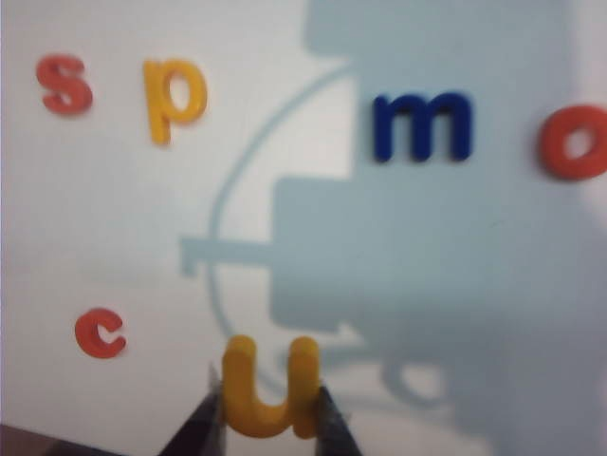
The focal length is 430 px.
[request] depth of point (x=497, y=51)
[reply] 14.4 cm
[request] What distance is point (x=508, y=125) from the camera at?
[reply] 14.8 cm
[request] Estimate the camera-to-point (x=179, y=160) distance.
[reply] 17.5 cm
